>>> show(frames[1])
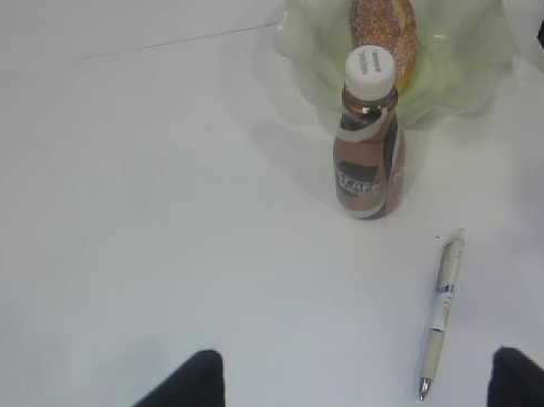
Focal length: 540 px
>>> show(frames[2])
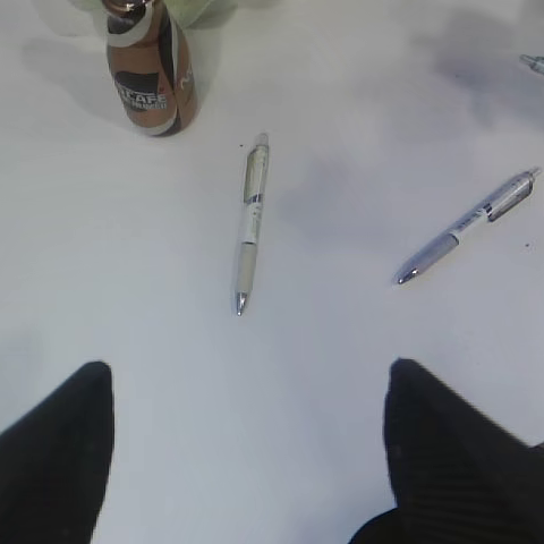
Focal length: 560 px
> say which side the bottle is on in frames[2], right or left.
left
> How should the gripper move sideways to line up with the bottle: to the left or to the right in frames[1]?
right
